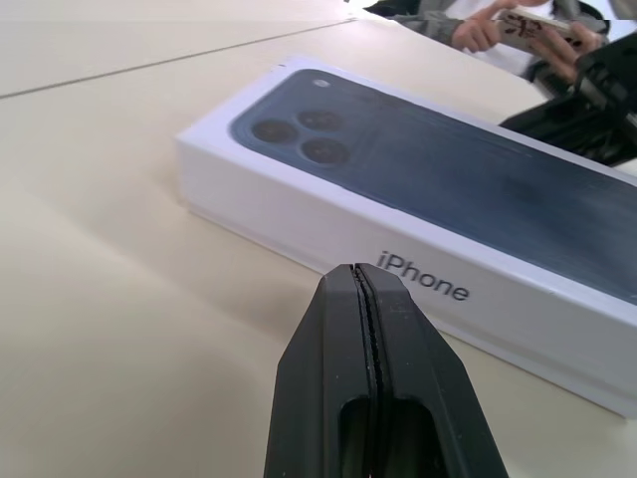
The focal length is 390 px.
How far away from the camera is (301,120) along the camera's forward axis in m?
0.148

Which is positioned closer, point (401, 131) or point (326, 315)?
point (326, 315)

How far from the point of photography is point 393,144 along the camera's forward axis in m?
0.145

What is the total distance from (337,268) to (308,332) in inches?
0.96

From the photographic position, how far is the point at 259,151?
0.448 feet

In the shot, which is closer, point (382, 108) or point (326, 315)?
point (326, 315)

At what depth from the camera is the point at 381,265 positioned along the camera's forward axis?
0.125m

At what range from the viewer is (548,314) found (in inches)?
4.68

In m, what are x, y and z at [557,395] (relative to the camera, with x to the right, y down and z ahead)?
(0.088, 0.057, 0.142)

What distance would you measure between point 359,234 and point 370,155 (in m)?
0.032

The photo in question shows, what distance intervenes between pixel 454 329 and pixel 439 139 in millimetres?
74

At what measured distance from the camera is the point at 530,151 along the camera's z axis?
169 millimetres

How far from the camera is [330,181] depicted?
127 mm

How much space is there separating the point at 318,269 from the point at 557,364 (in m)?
0.090

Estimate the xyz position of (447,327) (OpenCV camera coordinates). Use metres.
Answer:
(0.046, 0.030, 0.139)

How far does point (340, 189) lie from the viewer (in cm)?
12.5

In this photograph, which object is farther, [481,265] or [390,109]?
[390,109]

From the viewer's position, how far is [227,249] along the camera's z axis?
154 millimetres

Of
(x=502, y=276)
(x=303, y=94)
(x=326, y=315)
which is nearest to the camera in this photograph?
(x=326, y=315)

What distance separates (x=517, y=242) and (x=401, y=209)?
3.7 cm

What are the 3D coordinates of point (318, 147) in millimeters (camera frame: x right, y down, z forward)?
(0, -33, 138)

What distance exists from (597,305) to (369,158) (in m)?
0.083

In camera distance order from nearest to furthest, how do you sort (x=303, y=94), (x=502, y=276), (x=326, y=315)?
1. (x=326, y=315)
2. (x=502, y=276)
3. (x=303, y=94)
